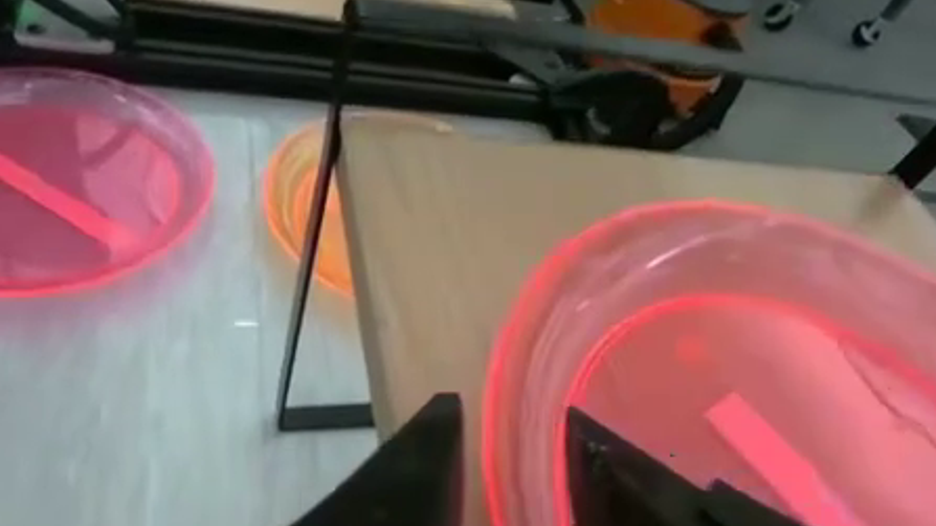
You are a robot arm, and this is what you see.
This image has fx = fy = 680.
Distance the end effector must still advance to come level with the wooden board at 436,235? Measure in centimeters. For the fingertips to be even with the wooden board at 436,235, the arm must advance 5.0 cm.
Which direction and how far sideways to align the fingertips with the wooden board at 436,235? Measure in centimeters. Centering the tool tip on the wooden board at 436,235 calls for a sideways translation of 1.1 cm left.
